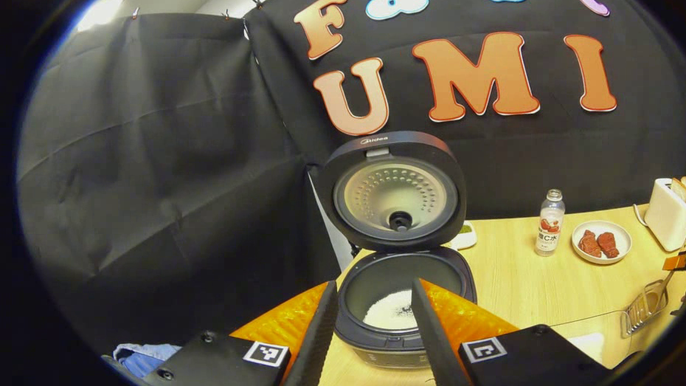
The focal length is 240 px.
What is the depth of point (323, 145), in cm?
104.7
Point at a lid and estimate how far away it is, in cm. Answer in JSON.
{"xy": [390, 179], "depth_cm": 36.1}
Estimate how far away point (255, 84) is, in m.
0.90
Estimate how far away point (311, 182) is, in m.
1.15
